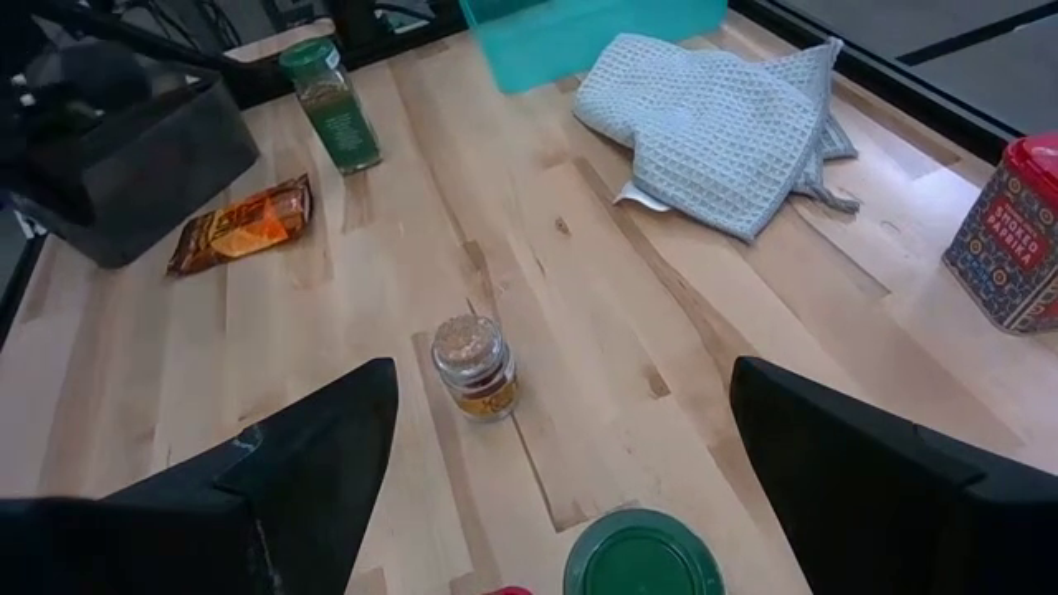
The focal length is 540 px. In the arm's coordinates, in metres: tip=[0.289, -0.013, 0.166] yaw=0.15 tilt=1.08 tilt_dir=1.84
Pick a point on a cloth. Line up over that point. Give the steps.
Cloth: pixel (724, 123)
Going straight down, the gripper lands at: (613, 510)
Offset right in the image ~ 0.107 m
Offset up in the image ~ 0.299 m
Image right, in the arm's axes = (cos(yaw), sin(yaw)) = (cos(0.15), sin(0.15)) = (0.989, 0.149)
Image up, in the arm's axes = (-sin(yaw), cos(yaw)) = (-0.149, 0.989)
Move = offset right * image right + offset up * image up = 0.107 * (0.989, 0.149) + 0.299 * (-0.149, 0.989) = (0.061, 0.312) m
New position = tip + move = (0.289, -0.013) + (0.061, 0.312) = (0.350, 0.299) m
Distance to move = sqrt(0.061**2 + 0.312**2) = 0.318 m
Already lined up (within 0.02 m)? 0.318 >= 0.02, so no
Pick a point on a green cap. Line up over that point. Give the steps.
Green cap: pixel (637, 556)
Going straight down, the gripper lands at: (613, 510)
Offset right in the image ~ 0.006 m
Offset up in the image ~ -0.014 m
Image right, in the arm's axes = (cos(yaw), sin(yaw)) = (cos(0.15), sin(0.15)) = (0.989, 0.149)
Image up, in the arm's axes = (-sin(yaw), cos(yaw)) = (-0.149, 0.989)
Move = offset right * image right + offset up * image up = 0.006 * (0.989, 0.149) + (-0.014) * (-0.149, 0.989) = (0.008, -0.013) m
New position = tip + move = (0.289, -0.013) + (0.008, -0.013) = (0.297, -0.026) m
Distance to move = sqrt(0.008**2 + (-0.013)**2) = 0.015 m
Already lined up (within 0.02 m)? 0.015 < 0.02, so yes
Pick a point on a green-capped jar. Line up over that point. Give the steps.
Green-capped jar: pixel (309, 63)
Going straight down, the gripper lands at: (613, 510)
Offset right in the image ~ -0.200 m
Offset up in the image ~ 0.351 m
Image right, in the arm's axes = (cos(yaw), sin(yaw)) = (cos(0.15), sin(0.15)) = (0.989, 0.149)
Image up, in the arm's axes = (-sin(yaw), cos(yaw)) = (-0.149, 0.989)
Move = offset right * image right + offset up * image up = -0.200 * (0.989, 0.149) + 0.351 * (-0.149, 0.989) = (-0.250, 0.317) m
New position = tip + move = (0.289, -0.013) + (-0.250, 0.317) = (0.039, 0.304) m
Distance to move = sqrt((-0.250)**2 + 0.317**2) = 0.404 m
Already lined up (within 0.02 m)? 0.404 >= 0.02, so no
